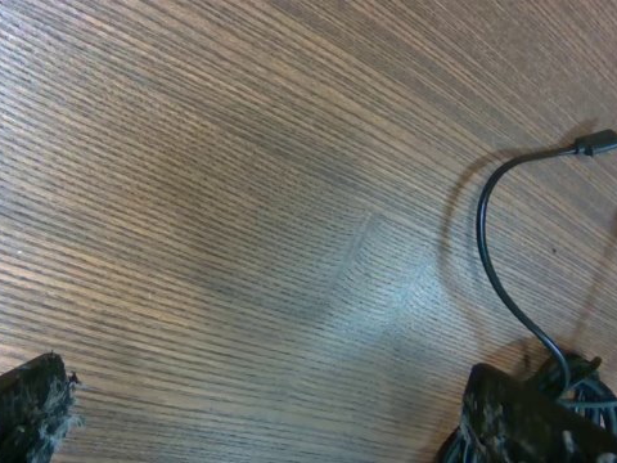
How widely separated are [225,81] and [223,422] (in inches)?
4.87

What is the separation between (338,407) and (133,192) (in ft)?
0.408

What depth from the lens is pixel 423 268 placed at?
0.609 feet

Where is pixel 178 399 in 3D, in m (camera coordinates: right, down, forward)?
(-0.047, 0.060, 0.146)

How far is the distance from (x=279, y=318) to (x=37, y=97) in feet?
0.350

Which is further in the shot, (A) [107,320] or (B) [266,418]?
(B) [266,418]

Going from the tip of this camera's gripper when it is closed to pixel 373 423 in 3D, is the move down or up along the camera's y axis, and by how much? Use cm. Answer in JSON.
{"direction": "down", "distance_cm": 5.4}

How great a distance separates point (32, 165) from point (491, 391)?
0.421 ft

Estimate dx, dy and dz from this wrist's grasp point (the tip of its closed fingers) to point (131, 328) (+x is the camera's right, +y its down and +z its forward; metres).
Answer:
(-0.049, -0.002, 0.038)

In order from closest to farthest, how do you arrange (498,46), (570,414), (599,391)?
(570,414) < (498,46) < (599,391)

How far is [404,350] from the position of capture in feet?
0.628

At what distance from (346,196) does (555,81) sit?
11.7cm

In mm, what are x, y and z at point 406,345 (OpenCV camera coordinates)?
(44, 51, 191)

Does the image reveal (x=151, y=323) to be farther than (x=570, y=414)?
Yes

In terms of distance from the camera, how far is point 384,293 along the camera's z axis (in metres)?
0.179

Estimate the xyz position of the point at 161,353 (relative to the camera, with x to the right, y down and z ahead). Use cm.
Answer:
(-5.1, 4.2, 14.0)

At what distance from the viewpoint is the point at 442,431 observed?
216 mm

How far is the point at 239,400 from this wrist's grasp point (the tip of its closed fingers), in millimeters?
72

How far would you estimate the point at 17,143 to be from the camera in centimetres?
10.8

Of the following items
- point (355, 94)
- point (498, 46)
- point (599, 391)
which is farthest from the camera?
point (599, 391)

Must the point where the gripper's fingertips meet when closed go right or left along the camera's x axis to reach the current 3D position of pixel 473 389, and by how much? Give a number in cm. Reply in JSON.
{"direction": "right", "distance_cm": 4.6}

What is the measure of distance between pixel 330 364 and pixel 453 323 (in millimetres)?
66

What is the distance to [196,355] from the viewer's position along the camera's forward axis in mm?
146

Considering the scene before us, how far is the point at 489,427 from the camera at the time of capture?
8.8cm

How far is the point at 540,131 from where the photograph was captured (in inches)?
7.87

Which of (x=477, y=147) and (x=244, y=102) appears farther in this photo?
(x=477, y=147)

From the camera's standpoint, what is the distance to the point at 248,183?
0.463 feet
